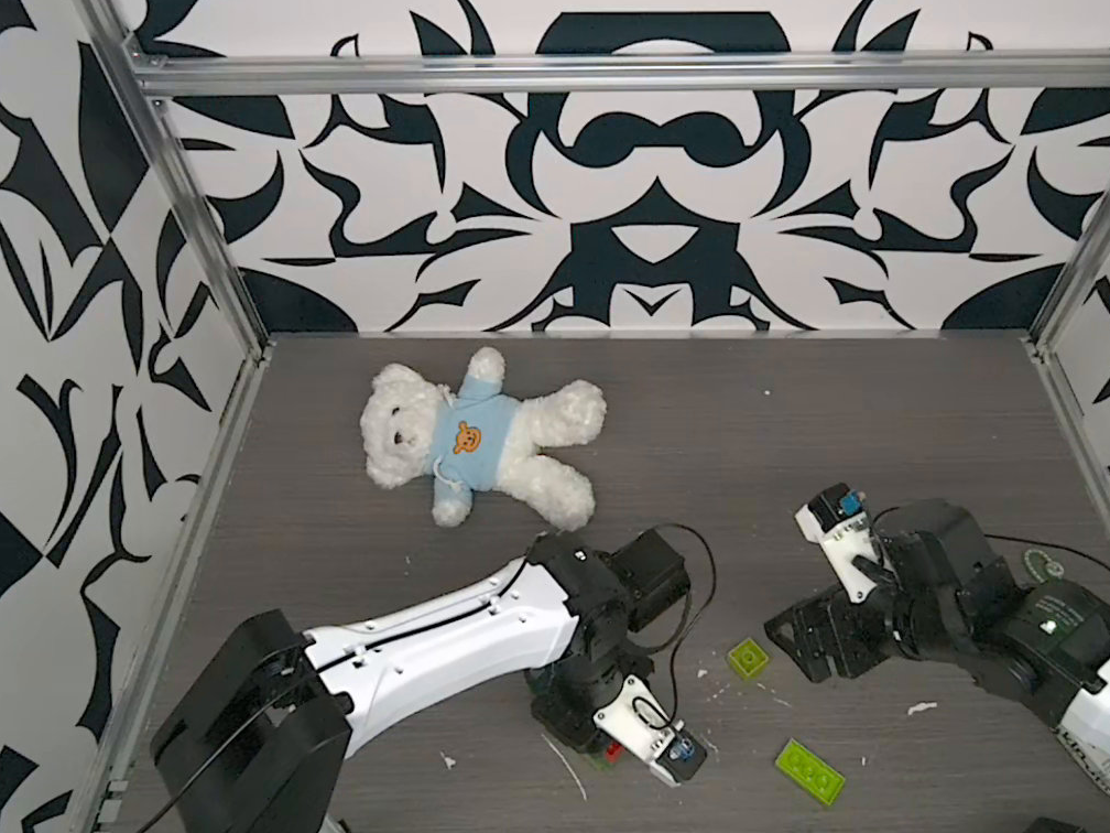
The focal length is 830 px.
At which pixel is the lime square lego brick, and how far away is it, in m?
(748, 658), 0.902 m
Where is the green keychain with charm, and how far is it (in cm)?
(1040, 566), 99.8 cm
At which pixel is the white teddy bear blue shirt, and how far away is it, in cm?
(464, 440), 101.0 cm
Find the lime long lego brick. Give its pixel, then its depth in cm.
(805, 768), 84.2 cm
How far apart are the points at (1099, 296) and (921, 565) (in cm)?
78.2
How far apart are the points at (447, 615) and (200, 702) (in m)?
0.142
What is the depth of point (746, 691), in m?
0.896
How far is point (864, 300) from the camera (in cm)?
124.3
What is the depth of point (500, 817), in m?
0.818
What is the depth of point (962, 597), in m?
0.570
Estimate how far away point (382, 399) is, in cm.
103.1
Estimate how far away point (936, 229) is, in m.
1.148
